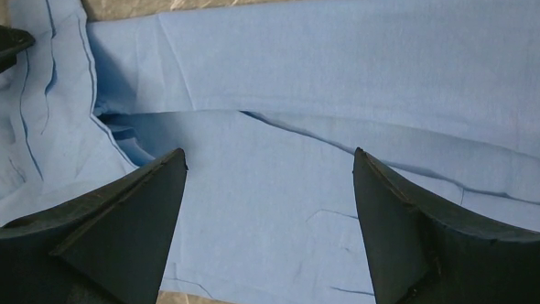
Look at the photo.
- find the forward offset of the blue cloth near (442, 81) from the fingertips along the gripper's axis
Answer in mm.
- 96 millimeters
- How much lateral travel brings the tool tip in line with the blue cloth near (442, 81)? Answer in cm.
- Right: 11.7 centimeters
